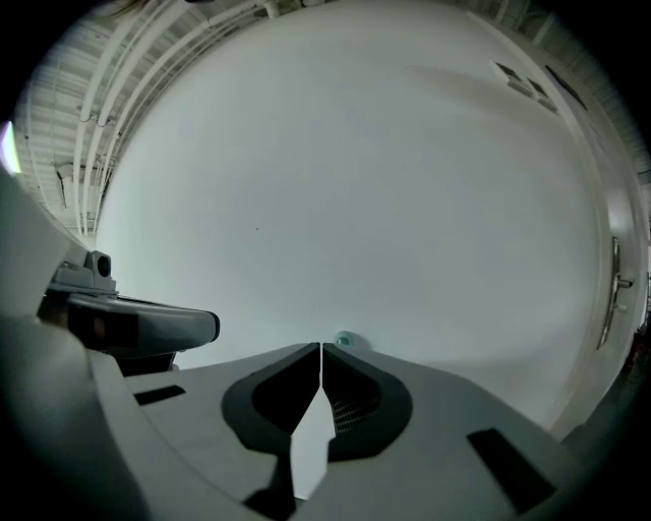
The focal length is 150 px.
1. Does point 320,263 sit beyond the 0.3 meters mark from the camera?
No
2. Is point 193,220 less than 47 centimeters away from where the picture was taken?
Yes
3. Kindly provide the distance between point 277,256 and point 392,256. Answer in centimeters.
Approx. 12.2 centimeters
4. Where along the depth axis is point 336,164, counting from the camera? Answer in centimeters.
Approx. 14.9 centimeters
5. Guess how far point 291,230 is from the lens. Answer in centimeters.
Approx. 16.4 centimeters
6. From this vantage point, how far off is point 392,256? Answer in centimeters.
Approx. 14.0 centimeters
